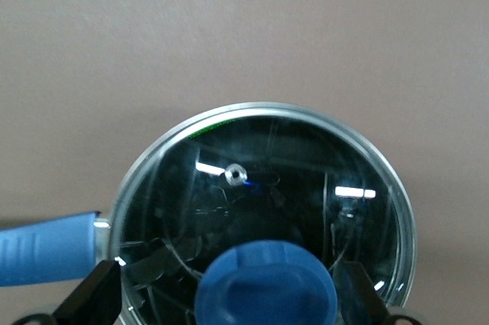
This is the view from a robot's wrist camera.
Is the gripper going to be short of the lid at pixel (244, 174) even after moving 0.02 m in the direction it points?
[1] No
[2] Yes
[2]

what in-plane offset gets the end effector aligned with the lid at pixel (244, 174) in the wrist cam view
[1] right by 0.004 m / down by 0.033 m
[2] right by 0.004 m / up by 0.033 m
[2]

How much more must the gripper move forward for its fingers to be level with the handle at pixel (50, 251)?
[1] 0.174 m
[2] 0.088 m
[3] 0.044 m
[4] 0.022 m
[3]

